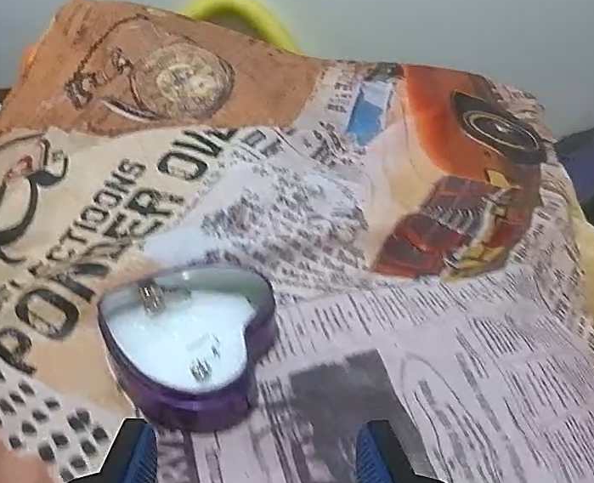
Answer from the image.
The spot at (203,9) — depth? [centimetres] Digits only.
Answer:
133.9
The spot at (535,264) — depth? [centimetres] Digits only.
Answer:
40.7
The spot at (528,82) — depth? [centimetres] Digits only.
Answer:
137.6
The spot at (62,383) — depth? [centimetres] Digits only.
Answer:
26.4
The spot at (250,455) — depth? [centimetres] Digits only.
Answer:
23.7
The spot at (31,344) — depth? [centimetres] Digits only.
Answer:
28.2
